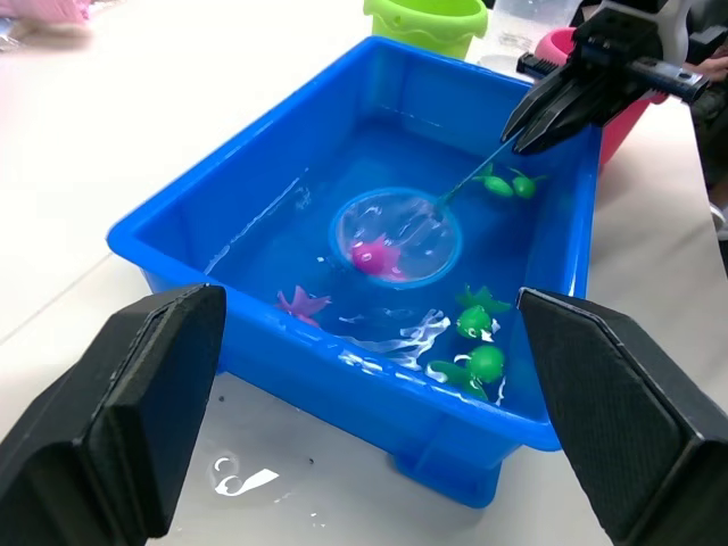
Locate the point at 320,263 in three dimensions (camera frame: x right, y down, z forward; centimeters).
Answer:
(-2.2, -0.6, 27.3)

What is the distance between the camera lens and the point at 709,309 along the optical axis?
30.9 cm

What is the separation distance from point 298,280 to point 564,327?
7.65 inches

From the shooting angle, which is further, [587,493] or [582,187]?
[582,187]

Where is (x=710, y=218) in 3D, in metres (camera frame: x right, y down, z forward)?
(0.315, -0.049, 0.389)

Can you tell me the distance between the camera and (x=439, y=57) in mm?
344

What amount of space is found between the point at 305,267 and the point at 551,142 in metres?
0.159

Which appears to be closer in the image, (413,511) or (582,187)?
(413,511)

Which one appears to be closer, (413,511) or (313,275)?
(413,511)

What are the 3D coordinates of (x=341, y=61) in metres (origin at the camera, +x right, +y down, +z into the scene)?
(-0.011, -0.154, 0.324)

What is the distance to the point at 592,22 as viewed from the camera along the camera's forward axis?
0.254m

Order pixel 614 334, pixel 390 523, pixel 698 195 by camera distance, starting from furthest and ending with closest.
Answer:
pixel 698 195 → pixel 390 523 → pixel 614 334

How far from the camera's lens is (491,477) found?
0.638ft

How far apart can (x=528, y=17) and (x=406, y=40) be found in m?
0.232

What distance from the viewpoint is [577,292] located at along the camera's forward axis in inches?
7.59

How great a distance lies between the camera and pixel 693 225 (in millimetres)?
379

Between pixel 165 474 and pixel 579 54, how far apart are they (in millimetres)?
294

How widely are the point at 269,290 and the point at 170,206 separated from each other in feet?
0.253

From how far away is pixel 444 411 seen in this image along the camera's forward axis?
14.9 centimetres

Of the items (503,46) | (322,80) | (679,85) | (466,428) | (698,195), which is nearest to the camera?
(466,428)

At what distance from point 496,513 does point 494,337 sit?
87 mm

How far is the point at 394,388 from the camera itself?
154 mm

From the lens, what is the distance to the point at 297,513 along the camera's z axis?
0.629ft
